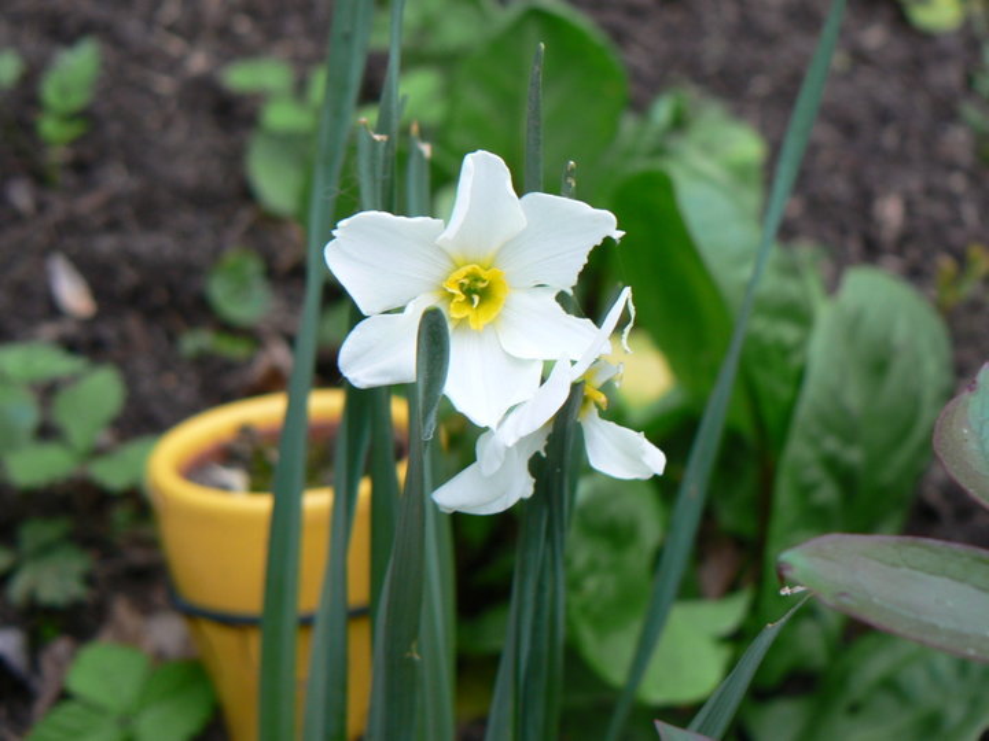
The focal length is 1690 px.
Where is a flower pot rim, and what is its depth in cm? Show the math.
Position in the image: (221, 432)
Endpoints: (147, 474), (403, 405)
Apparent span = √((403 - 147)² + (474 - 405)²) = 265 px
Physical span ≈ 9.6 cm
Distance = focal length × physical span / apparent span = 1690 × 9.6 / 265 = 61.2 cm
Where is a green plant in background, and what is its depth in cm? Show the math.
Position in the image: (128, 699)
Endpoints: (32, 729), (212, 693)
Apparent span = √((212 - 32)² + (729 - 693)²) = 184 px
Physical span ≈ 6.2 cm
Distance = focal length × physical span / apparent span = 1690 × 6.2 / 184 = 56.9 cm
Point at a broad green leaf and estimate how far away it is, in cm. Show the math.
Position in the image: (860, 416)
Endpoints: (778, 614), (904, 284)
Apparent span = √((904 - 778)² + (614 - 284)²) = 353 px
Physical span ≈ 13.3 cm
Distance = focal length × physical span / apparent span = 1690 × 13.3 / 353 = 63.7 cm
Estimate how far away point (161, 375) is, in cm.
75.5
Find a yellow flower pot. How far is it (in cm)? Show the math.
Position in the image: (241, 555)
Endpoints: (216, 409), (298, 708)
Apparent span = √((298 - 216)² + (708 - 409)²) = 310 px
Physical span ≈ 10.6 cm
Distance = focal length × physical span / apparent span = 1690 × 10.6 / 310 = 57.8 cm
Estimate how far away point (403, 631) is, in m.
0.390
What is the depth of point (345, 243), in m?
0.370
